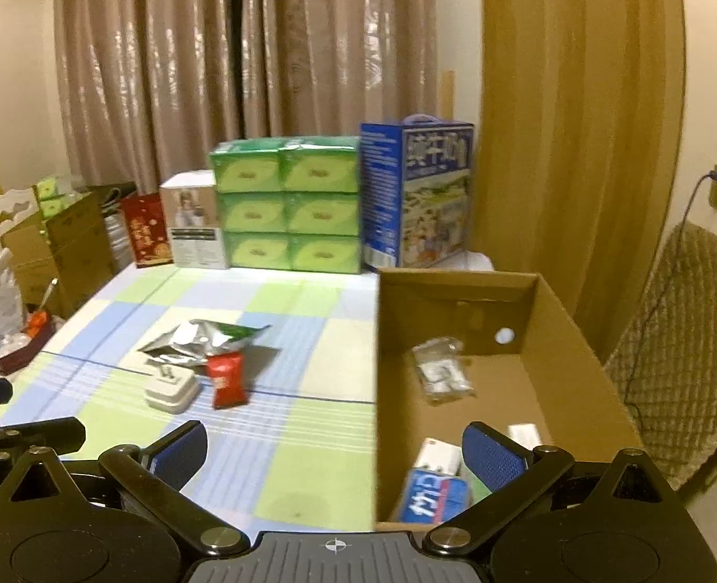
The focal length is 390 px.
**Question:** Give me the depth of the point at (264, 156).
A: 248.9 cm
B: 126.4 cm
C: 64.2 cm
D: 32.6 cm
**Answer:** C

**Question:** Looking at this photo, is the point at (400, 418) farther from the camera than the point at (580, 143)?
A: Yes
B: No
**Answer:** B

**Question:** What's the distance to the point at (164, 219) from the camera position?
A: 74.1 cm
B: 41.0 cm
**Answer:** A

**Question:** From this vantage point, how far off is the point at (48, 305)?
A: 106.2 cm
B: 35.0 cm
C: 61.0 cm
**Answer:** A

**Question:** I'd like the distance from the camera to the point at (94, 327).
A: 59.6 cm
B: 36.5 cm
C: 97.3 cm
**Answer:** A

